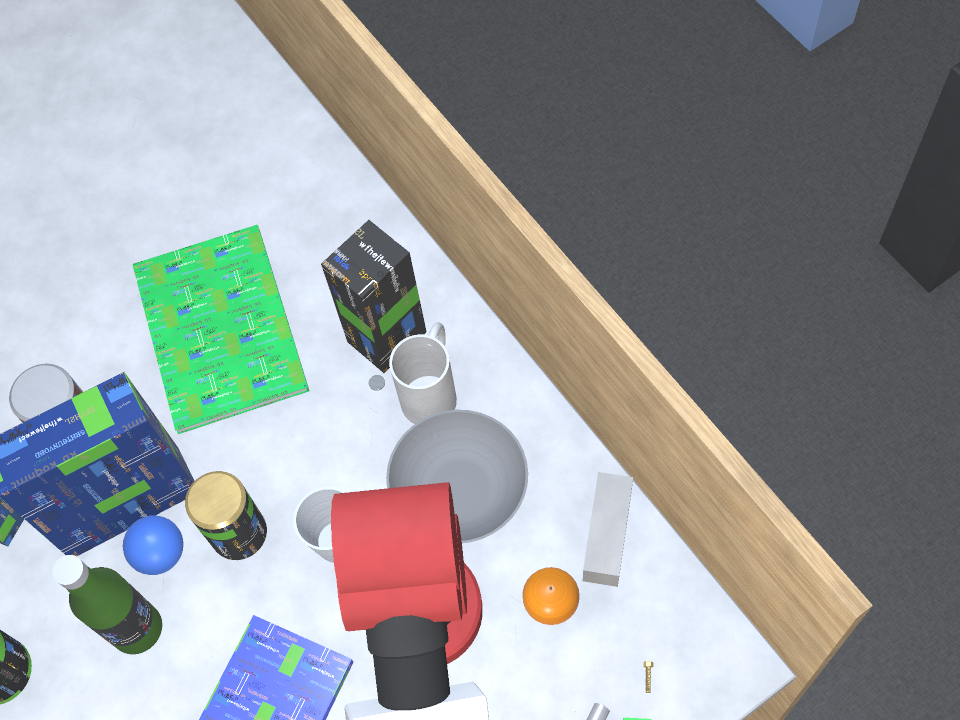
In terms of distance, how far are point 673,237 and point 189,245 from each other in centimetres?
106.9

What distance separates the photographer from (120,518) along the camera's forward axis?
1.549m

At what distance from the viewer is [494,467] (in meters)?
1.582

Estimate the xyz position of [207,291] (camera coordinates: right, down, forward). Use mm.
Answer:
(-339, -85, 1697)

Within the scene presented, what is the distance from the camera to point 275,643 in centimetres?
150.0

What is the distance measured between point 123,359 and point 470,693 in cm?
65.2

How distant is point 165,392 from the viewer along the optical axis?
1.641m

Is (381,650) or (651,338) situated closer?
(381,650)

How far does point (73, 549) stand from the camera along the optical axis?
1.553m

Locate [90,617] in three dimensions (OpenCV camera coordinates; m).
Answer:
(-0.396, 0.262, 1.388)

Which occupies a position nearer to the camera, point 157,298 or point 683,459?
point 683,459

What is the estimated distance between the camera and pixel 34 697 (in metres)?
1.507

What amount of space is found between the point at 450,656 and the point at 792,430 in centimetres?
106.3

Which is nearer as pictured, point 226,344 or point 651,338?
point 226,344

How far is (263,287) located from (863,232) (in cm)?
127.0

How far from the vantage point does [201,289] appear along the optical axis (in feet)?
5.572

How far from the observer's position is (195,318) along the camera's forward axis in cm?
168.1
